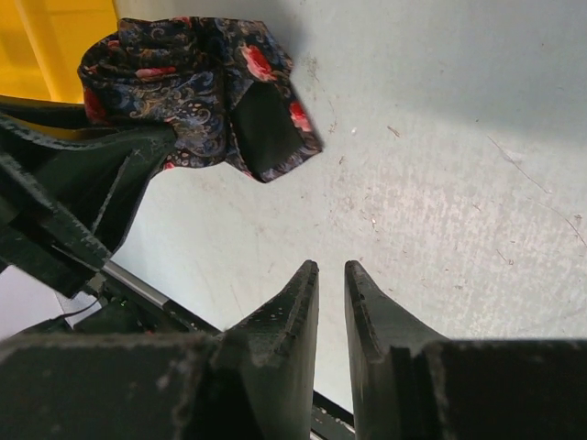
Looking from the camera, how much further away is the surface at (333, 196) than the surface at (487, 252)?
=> 0.048 m
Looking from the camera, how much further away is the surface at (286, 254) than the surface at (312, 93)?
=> 0.073 m
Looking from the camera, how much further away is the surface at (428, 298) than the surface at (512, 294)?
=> 0.035 m
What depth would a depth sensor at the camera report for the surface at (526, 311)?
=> 0.184 m
